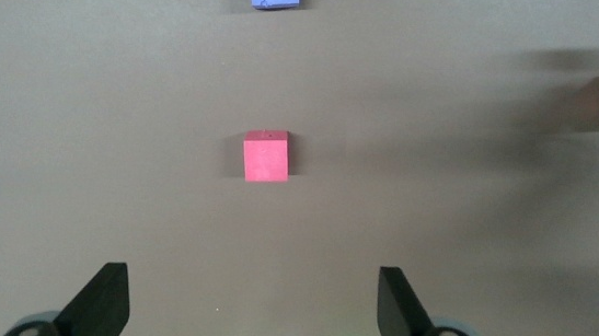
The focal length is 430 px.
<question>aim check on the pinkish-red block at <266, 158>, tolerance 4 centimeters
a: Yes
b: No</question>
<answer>a</answer>
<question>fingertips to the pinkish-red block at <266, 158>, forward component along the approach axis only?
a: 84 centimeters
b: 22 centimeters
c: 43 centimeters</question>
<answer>c</answer>
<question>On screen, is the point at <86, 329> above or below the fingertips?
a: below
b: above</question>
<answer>a</answer>
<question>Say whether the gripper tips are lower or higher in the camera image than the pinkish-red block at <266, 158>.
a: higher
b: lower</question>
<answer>b</answer>
